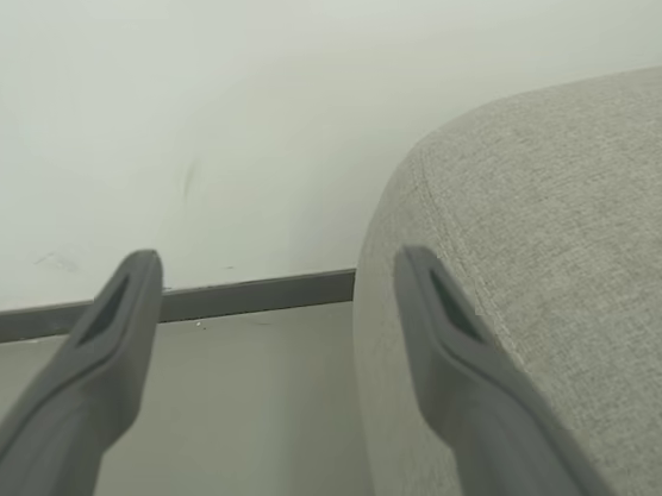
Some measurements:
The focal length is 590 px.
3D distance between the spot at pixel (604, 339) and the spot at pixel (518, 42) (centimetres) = 45.3
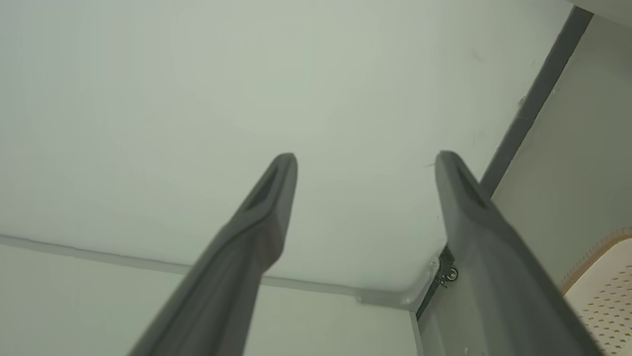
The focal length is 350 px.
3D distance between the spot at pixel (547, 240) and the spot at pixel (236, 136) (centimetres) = 71.4
